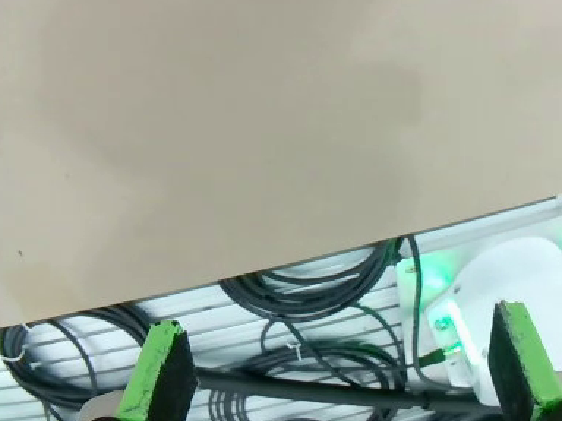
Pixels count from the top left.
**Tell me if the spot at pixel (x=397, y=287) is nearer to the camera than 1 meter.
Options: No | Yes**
Yes

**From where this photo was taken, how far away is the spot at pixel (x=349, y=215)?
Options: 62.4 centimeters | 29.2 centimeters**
29.2 centimeters

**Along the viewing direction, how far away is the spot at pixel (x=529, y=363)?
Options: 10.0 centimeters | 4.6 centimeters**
10.0 centimeters

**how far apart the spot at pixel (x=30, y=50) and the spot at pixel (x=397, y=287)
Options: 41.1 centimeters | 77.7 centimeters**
41.1 centimeters

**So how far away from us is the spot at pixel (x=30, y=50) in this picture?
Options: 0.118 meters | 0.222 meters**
0.222 meters

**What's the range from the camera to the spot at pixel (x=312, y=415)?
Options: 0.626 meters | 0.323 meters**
0.626 meters

